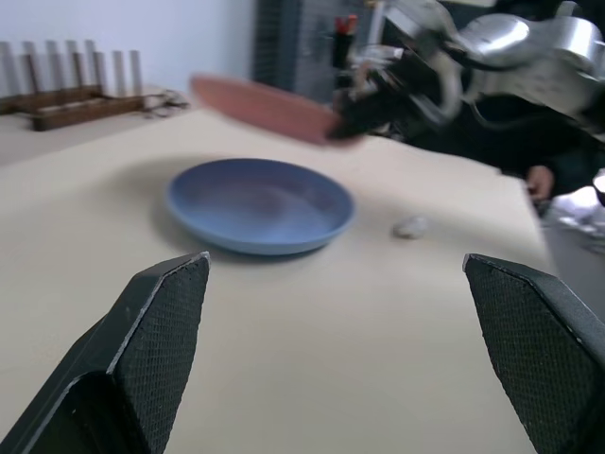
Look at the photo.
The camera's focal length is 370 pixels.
Q: The surface at (553,356) — depth?
A: 6.6 cm
Q: Please compute the straight-line distance between the surface at (527,308) and the surface at (193,170).
A: 39.0 cm
Q: Camera distance of the surface at (193,170)?
A: 41.7 cm
Q: Depth estimate for the surface at (508,383), please.
A: 8.1 cm
